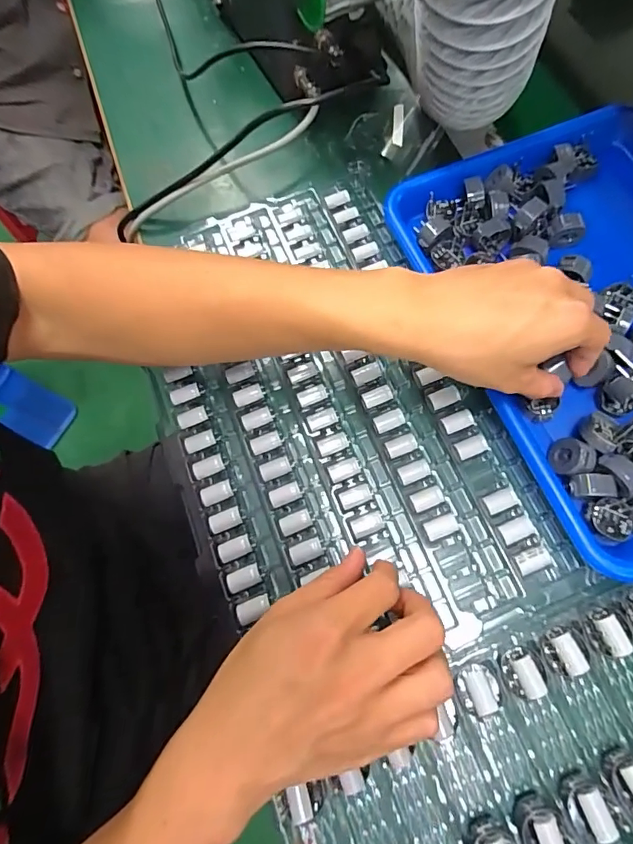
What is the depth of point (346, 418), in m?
0.331
